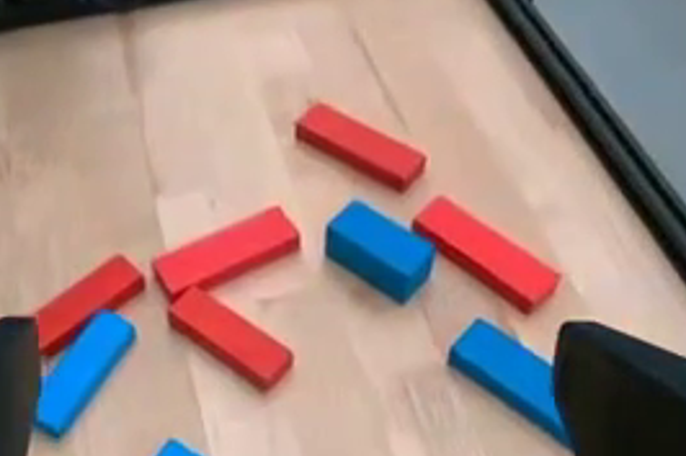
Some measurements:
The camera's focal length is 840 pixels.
Q1. For the red block located at (486, 253) to be kept by the crop, which half of the frame should be trimmed off, left or right?
A1. Left.

Q2. Would someone who claims the red block located at (486, 253) lies right of the image centre be mistaken?
A2. No.

